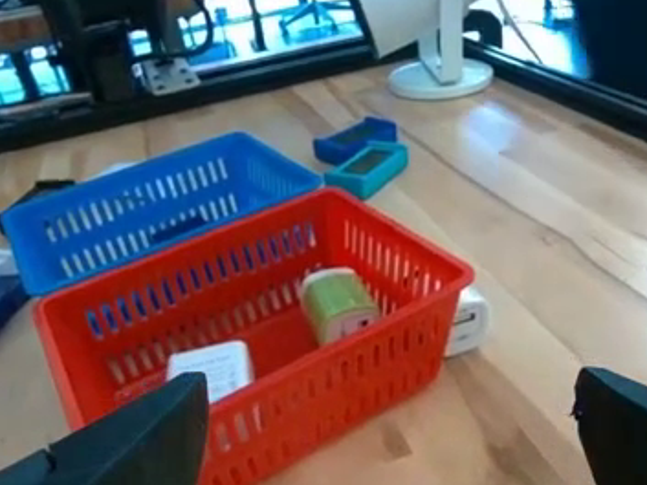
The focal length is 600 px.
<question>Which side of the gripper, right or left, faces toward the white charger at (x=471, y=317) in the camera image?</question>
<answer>right</answer>
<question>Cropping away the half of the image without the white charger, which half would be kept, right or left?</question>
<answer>right</answer>
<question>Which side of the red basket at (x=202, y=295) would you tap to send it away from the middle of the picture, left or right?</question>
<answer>right</answer>
